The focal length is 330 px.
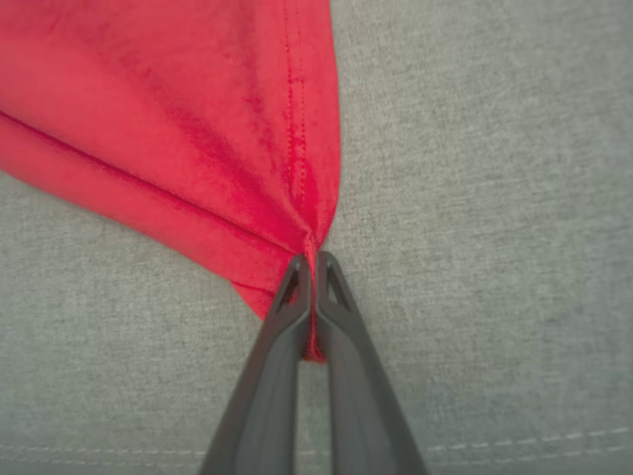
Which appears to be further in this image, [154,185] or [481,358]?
[154,185]

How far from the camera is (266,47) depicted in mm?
118

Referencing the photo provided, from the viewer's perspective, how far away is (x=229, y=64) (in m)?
0.120

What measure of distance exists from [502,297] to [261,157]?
85mm

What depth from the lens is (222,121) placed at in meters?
0.116

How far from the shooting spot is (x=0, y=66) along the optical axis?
125mm

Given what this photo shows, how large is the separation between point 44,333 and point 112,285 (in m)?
0.035

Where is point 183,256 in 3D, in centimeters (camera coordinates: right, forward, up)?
(-4.7, 11.3, -0.7)

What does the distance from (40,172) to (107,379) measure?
0.278ft

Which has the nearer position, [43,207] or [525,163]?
[525,163]

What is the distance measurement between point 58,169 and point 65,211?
0.66 inches

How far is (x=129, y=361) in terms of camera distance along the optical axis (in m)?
0.111

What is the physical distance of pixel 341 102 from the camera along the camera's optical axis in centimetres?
11.4

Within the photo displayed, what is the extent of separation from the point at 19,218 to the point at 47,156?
1.25 inches

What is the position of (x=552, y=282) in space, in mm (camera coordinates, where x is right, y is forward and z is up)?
(64, 91, -12)

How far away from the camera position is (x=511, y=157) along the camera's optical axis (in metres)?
0.100

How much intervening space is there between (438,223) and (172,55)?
0.116 metres

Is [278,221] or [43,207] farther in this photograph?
[43,207]

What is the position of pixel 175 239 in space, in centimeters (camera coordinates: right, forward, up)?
(-4.9, 11.1, -0.1)

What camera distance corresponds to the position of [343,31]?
121 mm

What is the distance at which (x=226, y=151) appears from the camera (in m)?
0.113
